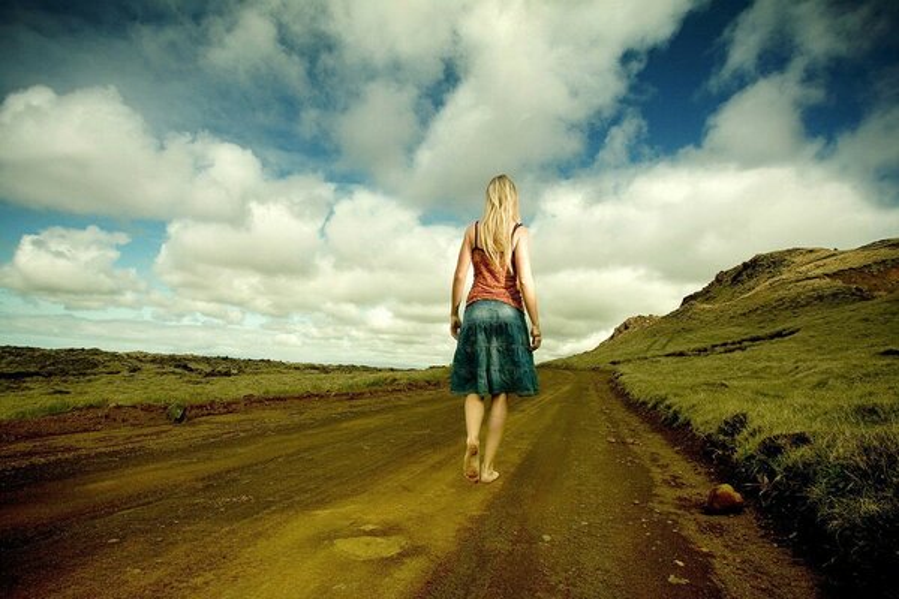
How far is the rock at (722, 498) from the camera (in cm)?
458.2
